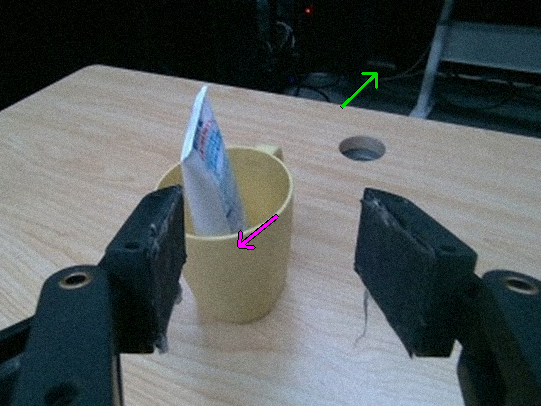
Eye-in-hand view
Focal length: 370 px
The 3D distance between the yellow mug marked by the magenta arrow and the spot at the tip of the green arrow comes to 2037 millimetres.
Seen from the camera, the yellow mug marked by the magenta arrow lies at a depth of 197 millimetres.
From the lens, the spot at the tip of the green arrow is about 2014 millimetres away.
